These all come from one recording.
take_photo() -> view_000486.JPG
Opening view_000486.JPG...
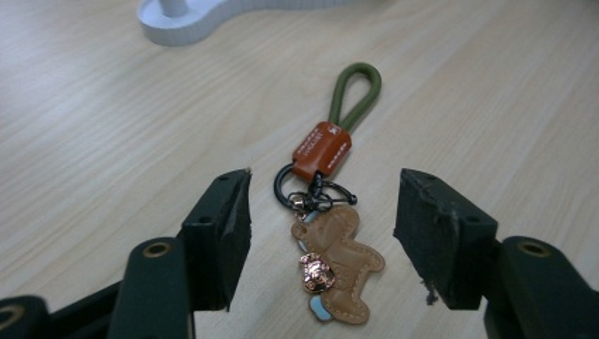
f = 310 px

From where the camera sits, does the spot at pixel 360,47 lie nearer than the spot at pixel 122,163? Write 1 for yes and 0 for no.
0
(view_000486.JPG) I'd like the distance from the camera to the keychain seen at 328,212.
The camera is separated from the keychain seen at 328,212 by 6.3 inches.
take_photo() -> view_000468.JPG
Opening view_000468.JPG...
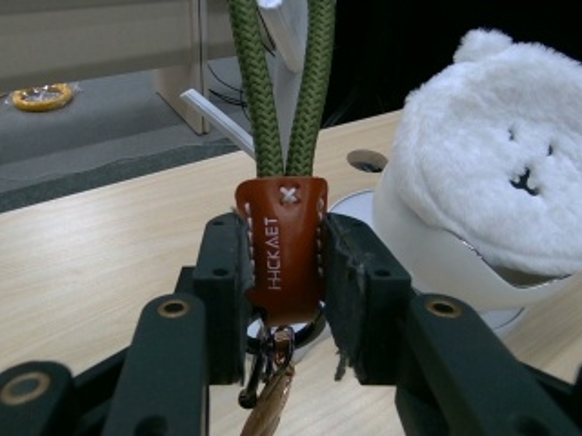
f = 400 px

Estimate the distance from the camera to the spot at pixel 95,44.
The spot at pixel 95,44 is at a depth of 50.6 inches.
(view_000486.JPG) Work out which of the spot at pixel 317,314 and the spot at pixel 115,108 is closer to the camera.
The spot at pixel 317,314 and the spot at pixel 115,108 differ in depth, and the closer of them is the spot at pixel 317,314.
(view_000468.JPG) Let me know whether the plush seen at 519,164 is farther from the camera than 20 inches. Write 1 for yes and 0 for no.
0
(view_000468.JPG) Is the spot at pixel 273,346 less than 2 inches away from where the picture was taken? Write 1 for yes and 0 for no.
0
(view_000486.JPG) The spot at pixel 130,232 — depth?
The camera sees the spot at pixel 130,232 at a depth of 6.4 inches.
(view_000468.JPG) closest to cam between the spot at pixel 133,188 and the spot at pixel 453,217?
Of the spot at pixel 133,188 and the spot at pixel 453,217, nearest the camera position is the spot at pixel 453,217.
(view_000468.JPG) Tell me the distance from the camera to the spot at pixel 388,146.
From where the picture was taken, the spot at pixel 388,146 is about 19.7 inches away.
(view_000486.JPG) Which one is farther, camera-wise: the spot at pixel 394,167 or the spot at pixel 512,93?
Comparing how far the spot at pixel 394,167 and the spot at pixel 512,93 are from the camera, the farther is the spot at pixel 512,93.
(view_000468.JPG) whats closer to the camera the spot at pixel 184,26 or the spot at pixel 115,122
In the comparison between the spot at pixel 184,26 and the spot at pixel 115,122, the closer to the camera is the spot at pixel 184,26.
